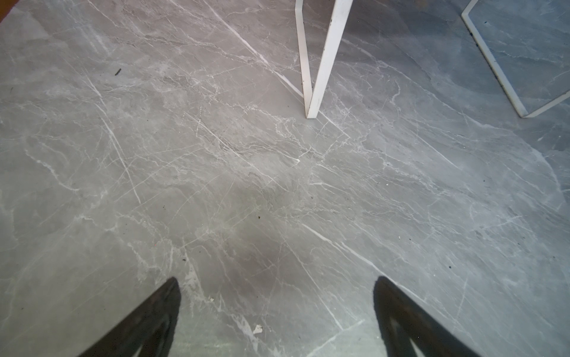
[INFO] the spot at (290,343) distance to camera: 0.16 m.
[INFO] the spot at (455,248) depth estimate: 0.20 m.
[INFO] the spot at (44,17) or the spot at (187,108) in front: The spot at (187,108).
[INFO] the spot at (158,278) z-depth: 0.18 m.
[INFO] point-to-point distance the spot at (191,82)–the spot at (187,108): 0.04 m.
